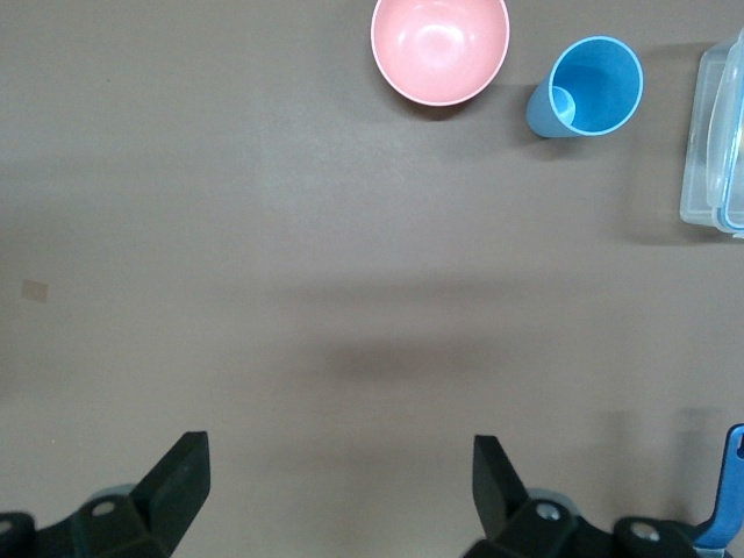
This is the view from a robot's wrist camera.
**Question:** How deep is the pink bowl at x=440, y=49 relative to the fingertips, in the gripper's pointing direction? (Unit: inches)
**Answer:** Roughly 13.6 inches ahead of the tips.

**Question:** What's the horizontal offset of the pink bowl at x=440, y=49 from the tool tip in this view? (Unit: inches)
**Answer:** Roughly 3.3 inches to the right for the pink bowl at x=440, y=49.

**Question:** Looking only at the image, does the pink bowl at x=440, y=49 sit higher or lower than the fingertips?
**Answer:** In the image, the pink bowl at x=440, y=49 appears higher than the fingertips.

